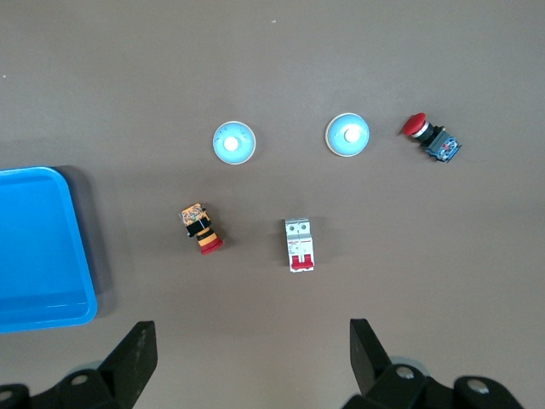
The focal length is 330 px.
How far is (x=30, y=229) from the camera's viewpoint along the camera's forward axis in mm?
532

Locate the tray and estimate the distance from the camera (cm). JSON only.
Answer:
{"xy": [43, 247], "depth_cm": 53.9}

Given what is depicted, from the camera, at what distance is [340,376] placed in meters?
0.592

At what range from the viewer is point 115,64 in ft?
1.576

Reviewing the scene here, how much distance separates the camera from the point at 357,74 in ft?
1.579

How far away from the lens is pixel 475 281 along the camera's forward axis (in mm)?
550

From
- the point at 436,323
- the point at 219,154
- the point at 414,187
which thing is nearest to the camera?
the point at 219,154

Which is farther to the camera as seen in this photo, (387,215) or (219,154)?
(387,215)

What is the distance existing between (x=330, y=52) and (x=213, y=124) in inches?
7.96

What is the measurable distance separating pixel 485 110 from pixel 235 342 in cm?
55.1

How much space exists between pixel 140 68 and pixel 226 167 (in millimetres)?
191

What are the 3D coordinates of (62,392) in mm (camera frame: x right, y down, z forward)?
(-63, 56, 98)

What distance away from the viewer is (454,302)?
0.558 m

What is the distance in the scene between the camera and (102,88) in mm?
488

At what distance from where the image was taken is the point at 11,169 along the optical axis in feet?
1.581

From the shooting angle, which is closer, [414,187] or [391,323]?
[414,187]

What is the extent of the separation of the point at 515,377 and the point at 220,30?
76.8 centimetres

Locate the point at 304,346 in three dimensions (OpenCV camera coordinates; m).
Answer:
(0.053, 0.248, 0.579)
